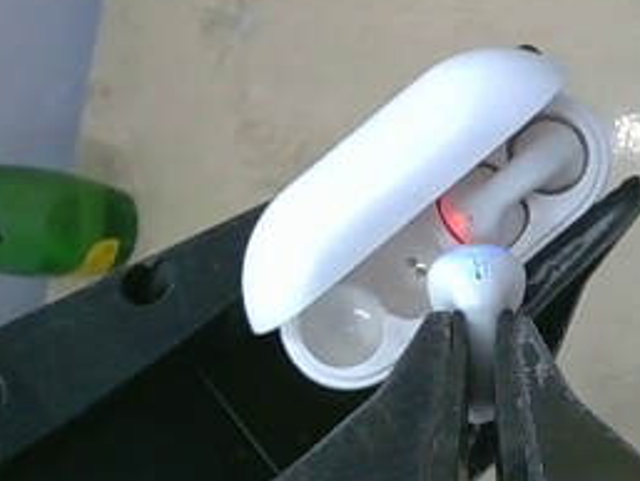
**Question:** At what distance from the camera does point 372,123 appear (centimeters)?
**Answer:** about 15.9 cm

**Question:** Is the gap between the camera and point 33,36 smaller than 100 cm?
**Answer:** yes

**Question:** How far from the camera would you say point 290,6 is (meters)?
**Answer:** about 0.595 m

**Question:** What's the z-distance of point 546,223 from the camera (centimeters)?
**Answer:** about 16.4 cm

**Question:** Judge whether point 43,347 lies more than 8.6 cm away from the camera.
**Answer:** yes

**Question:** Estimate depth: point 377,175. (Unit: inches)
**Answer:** about 6.1 in

